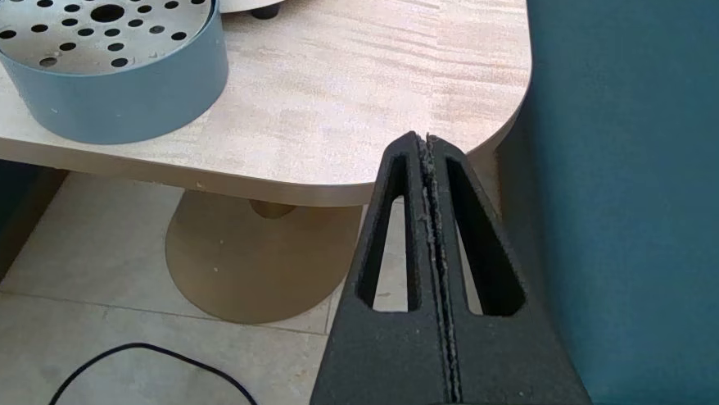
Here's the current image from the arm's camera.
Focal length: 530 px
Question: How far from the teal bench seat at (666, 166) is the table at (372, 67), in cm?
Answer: around 50.1 centimeters

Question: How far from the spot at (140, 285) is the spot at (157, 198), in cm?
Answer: around 20.0 centimeters

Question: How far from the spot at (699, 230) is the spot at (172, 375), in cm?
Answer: around 81.6 centimeters

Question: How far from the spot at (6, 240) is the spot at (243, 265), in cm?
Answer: around 41.8 centimeters

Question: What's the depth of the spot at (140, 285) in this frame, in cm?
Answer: around 99.3 centimeters

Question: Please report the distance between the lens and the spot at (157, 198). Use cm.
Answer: around 111.0 centimeters

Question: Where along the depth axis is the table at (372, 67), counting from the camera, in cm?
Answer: around 33.1 centimeters

